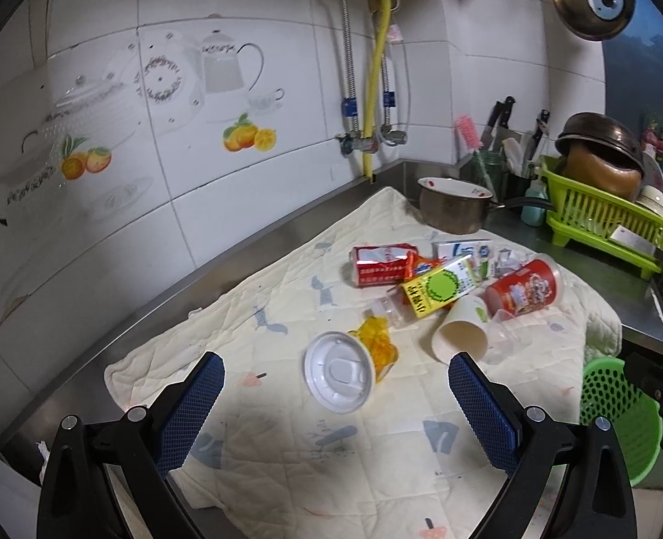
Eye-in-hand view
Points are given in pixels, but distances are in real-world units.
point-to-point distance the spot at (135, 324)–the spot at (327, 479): 0.29 metres.
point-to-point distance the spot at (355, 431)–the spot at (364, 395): 0.04 metres.
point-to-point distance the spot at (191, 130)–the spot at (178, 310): 0.24 metres.
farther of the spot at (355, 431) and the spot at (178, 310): The spot at (178, 310).
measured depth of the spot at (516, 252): 0.50 metres.
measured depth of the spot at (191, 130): 0.30 metres.
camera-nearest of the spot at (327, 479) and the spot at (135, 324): The spot at (327, 479).
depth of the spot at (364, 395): 0.28 metres.
